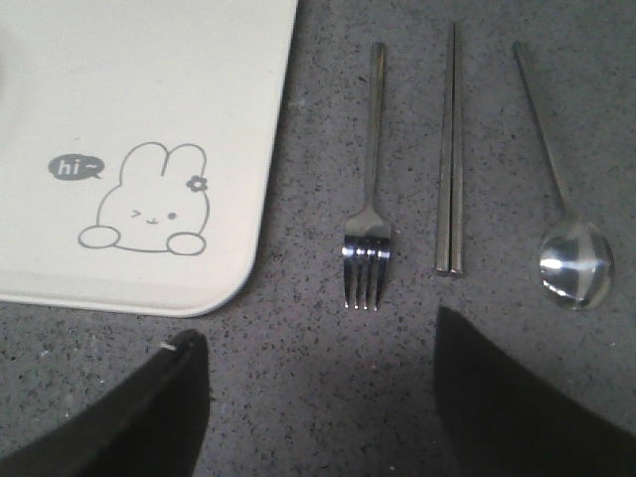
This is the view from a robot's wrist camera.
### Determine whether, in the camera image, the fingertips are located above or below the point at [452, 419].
In the camera image, the fingertips are above the point at [452, 419].

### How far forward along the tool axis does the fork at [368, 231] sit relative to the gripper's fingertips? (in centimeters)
I'd say 14.3 cm.

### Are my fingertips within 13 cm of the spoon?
No.

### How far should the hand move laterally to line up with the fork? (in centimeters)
Just about 2.4 cm to the right.

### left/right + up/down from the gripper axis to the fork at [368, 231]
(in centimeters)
It's 2.4 cm to the right and 2.2 cm down.

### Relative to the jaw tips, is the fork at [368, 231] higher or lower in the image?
The fork at [368, 231] is higher in the image.

